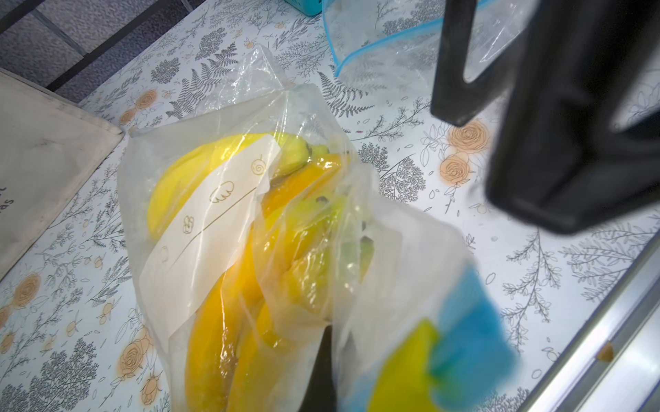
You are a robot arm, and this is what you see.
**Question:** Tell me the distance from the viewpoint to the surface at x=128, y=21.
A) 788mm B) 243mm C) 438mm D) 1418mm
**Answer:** C

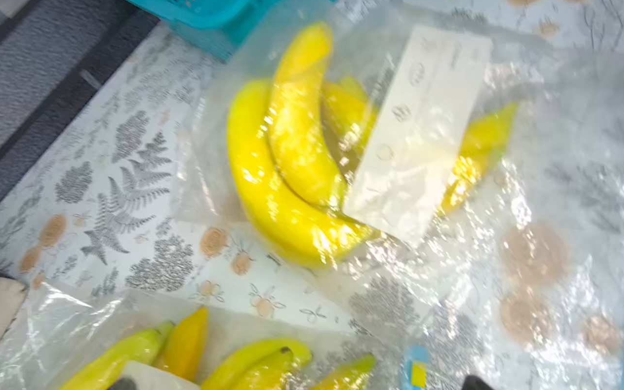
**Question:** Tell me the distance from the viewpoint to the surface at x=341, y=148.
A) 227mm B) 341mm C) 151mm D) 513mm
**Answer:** A

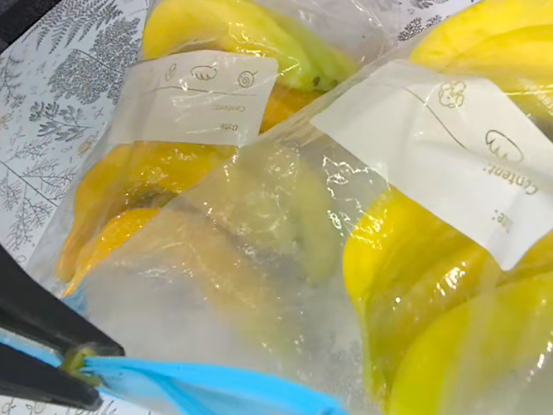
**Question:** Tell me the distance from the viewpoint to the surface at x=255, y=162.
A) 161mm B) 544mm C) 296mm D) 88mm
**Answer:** C

